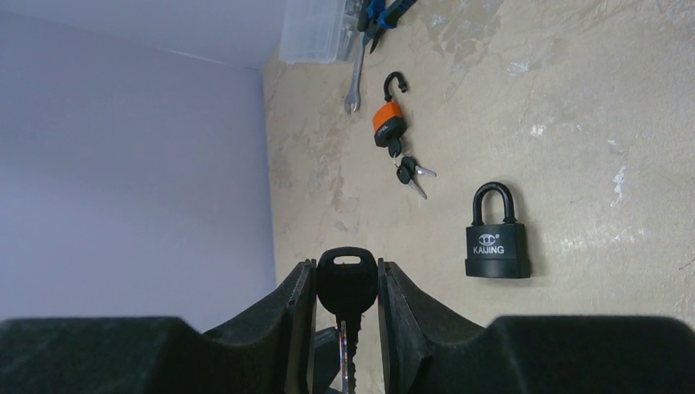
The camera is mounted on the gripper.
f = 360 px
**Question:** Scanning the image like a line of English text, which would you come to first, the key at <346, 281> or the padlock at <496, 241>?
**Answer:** The key

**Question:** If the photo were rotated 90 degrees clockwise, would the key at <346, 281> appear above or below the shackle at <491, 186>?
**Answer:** Above

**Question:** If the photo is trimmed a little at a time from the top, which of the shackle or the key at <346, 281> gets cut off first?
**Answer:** The shackle

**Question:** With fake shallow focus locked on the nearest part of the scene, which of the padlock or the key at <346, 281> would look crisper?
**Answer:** The key

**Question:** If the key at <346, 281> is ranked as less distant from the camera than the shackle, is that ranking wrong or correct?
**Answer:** Correct

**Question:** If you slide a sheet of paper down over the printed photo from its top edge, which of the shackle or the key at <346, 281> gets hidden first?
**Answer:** The shackle

